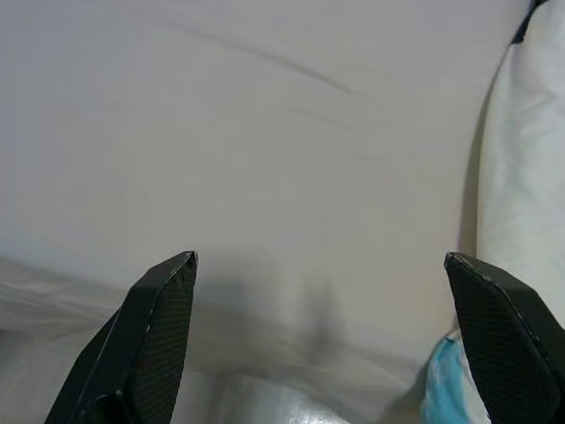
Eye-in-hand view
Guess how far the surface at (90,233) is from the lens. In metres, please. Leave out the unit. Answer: 0.325
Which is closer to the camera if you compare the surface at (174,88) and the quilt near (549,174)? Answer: quilt near (549,174)
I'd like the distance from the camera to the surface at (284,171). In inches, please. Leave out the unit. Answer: 13.2
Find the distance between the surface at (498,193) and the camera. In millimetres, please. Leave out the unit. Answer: 271
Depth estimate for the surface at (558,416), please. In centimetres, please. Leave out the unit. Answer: 6.7
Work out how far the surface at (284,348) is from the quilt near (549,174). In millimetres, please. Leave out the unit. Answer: 216
